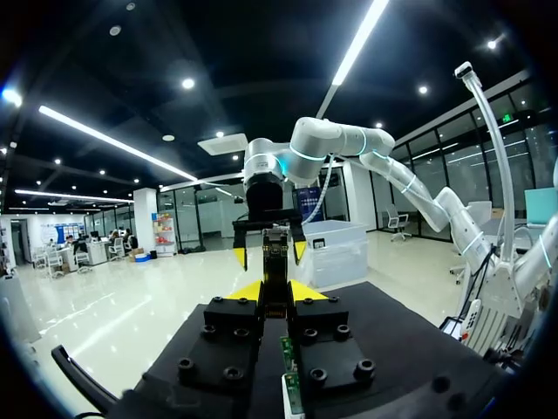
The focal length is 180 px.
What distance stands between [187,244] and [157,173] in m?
2.46

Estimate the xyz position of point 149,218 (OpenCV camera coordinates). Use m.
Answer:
(-4.262, 0.195, 4.849)

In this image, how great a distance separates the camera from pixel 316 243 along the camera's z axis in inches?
87.72

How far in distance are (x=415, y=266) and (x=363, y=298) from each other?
2.56 metres

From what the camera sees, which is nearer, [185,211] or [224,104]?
[224,104]

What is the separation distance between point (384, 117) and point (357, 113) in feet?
2.27

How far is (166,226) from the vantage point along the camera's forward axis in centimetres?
509.1

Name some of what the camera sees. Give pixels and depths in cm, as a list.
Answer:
- module (276, 262): 11.6 cm

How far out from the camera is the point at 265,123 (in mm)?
3048

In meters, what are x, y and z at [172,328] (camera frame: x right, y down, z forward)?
(-1.178, 1.254, 1.433)

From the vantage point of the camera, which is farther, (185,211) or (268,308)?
(185,211)

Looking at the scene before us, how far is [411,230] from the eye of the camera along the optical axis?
13.114ft

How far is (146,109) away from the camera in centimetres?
180.1

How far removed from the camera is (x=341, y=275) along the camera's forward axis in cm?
223.2

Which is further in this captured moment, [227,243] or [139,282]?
[227,243]

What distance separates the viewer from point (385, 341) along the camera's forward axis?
29.3 cm

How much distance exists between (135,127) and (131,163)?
70.20 inches

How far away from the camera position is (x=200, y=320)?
1.600 feet
